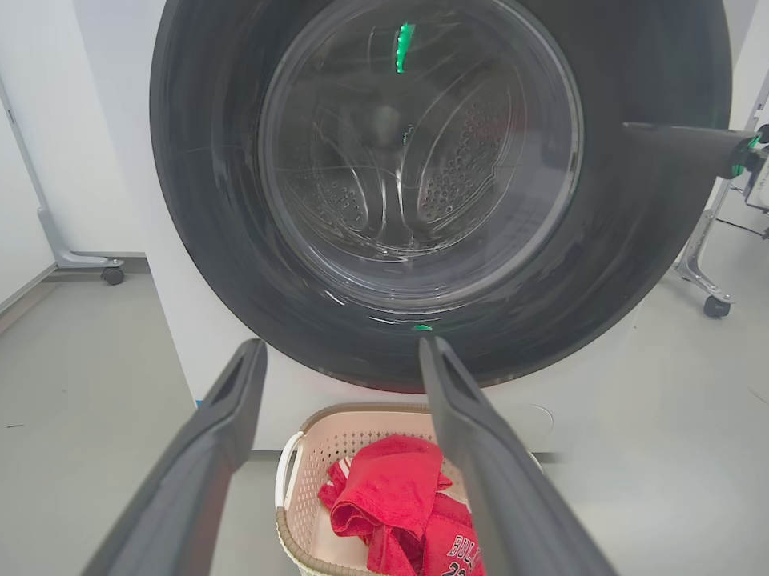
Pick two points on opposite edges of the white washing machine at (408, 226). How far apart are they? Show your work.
True size ~ 52.3 cm
Edge pixels: (140, 226), (692, 226)
Apparent size = 692 - 140 = 552 px
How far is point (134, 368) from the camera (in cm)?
82.5
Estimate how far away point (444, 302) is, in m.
0.44
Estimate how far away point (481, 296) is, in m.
0.42
